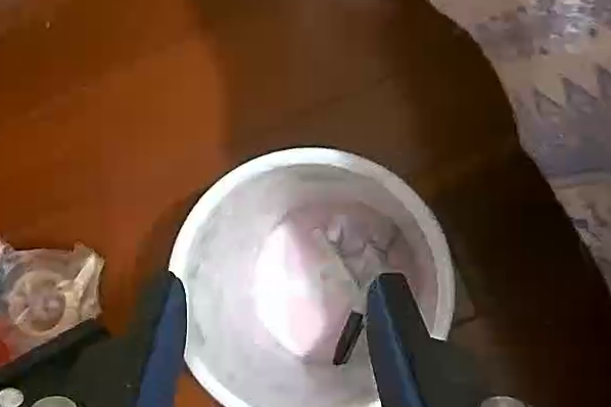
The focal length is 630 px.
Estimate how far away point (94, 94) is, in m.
0.663
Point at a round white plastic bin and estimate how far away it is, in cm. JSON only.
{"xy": [426, 240], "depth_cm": 38.0}
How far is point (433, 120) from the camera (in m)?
0.588
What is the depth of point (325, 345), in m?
0.536
